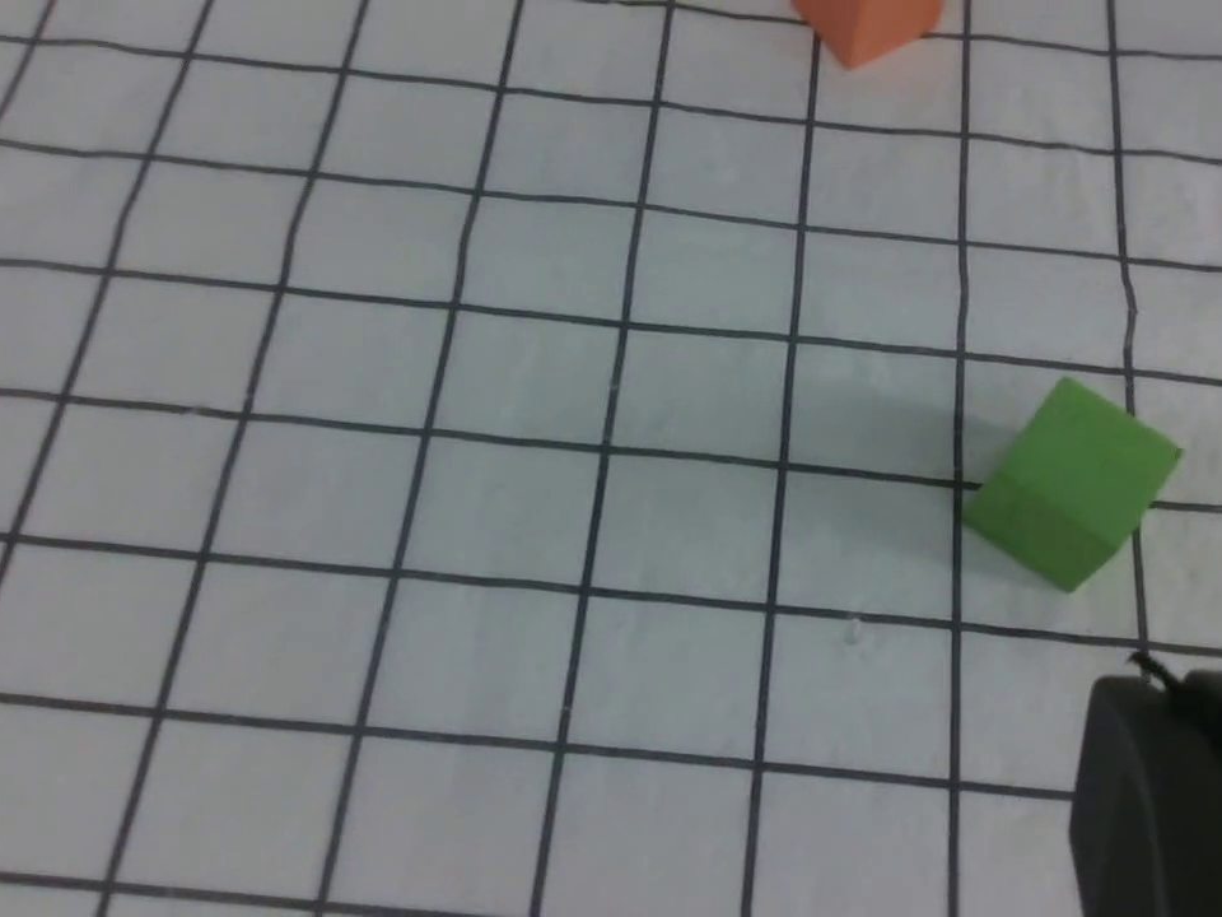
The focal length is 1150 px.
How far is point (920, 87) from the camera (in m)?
0.367
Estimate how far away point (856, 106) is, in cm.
36.3
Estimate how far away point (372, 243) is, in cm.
33.0
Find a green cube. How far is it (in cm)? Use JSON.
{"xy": [1068, 494], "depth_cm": 27.2}
